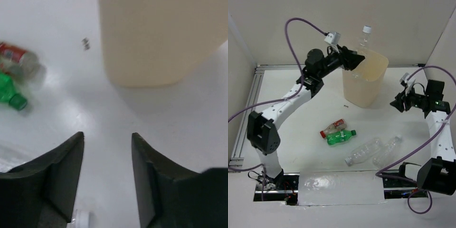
**Question:** What's the distance from my viewpoint to the bin near (x=166, y=43)? In millimetres, please.
**Answer:** 225 millimeters

**Question:** what is distance of point (x=55, y=69) to the camera
In millimetres, please.
**Answer:** 402 millimeters

**Question:** From where this photo was taken, how far away is point (x=58, y=126)? In millimetres, please.
**Answer:** 373 millimeters

**Question:** Could you estimate how far point (x=81, y=148) is from the camera? In millimetres, please.
**Answer:** 140 millimeters

**Question:** Measure how far the bin near (x=166, y=43) and point (x=185, y=89) are from each other. In millimetres, please.
**Answer:** 205 millimeters

**Question:** camera to point (x=146, y=72) distance pls
In millimetres, please.
**Answer:** 312 millimeters

**Question:** Estimate the distance from the camera to point (x=88, y=61). In millimetres, please.
**Answer:** 410 millimeters

**Question:** what is distance of point (x=185, y=89) to the camera
In millimetres, please.
**Answer:** 405 millimeters

